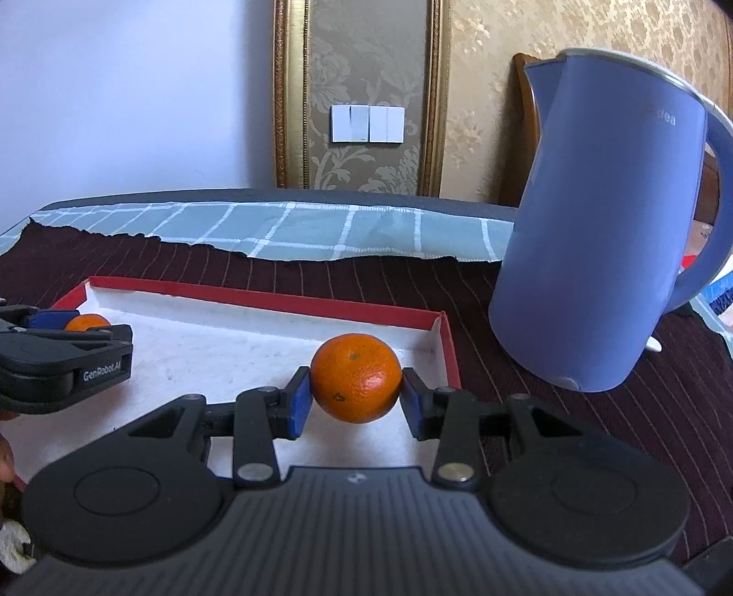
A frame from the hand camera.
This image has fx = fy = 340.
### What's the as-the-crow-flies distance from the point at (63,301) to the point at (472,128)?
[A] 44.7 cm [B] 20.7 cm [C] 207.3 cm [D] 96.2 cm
[D] 96.2 cm

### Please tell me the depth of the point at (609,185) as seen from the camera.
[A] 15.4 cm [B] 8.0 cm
[A] 15.4 cm

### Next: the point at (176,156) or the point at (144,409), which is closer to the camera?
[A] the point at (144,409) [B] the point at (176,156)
[A] the point at (144,409)

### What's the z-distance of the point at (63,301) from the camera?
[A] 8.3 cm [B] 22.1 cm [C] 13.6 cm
[B] 22.1 cm

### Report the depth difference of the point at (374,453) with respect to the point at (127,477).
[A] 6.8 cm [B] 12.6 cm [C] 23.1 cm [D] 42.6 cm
[B] 12.6 cm

